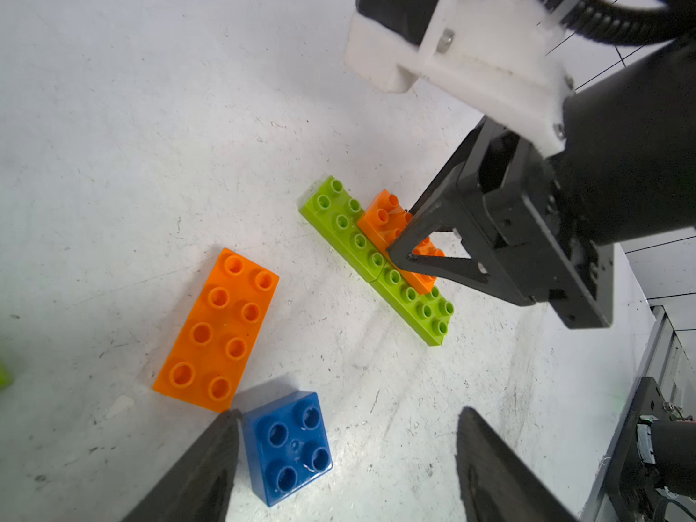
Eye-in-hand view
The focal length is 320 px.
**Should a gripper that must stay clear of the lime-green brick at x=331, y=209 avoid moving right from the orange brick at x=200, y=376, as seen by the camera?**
yes

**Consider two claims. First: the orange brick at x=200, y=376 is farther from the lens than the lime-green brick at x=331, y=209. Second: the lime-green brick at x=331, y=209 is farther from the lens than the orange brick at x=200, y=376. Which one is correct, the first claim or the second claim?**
the second claim

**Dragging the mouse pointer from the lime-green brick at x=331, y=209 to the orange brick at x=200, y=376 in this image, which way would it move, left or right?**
left

